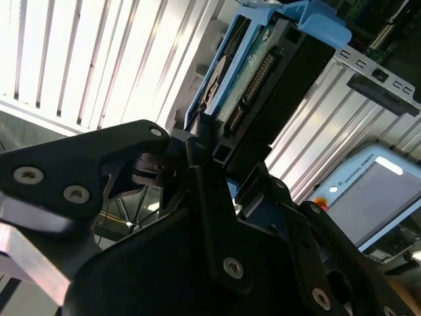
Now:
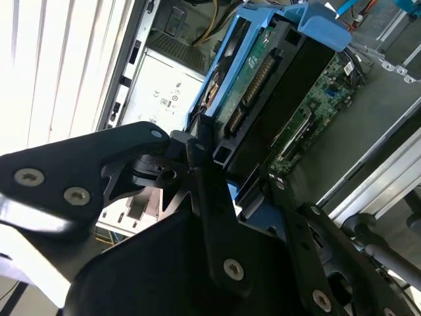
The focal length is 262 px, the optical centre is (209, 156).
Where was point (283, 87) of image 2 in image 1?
moved
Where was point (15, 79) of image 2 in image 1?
out of view
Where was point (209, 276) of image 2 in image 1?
on the gripper
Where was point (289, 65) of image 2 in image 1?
moved
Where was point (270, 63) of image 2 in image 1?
moved
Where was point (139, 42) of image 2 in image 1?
out of view
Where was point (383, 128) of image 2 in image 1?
out of view
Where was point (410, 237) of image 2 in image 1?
out of view
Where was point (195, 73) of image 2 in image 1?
out of view
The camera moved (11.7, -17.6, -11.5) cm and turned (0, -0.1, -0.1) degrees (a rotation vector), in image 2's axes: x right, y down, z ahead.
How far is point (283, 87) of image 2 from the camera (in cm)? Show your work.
Same point in image 1: it moved, so can't triangulate
Depth by eye ≈ 11.7 cm
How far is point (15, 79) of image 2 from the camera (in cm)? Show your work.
Same point in image 1: out of view, so can't triangulate
Depth by eye ≈ 47.5 cm
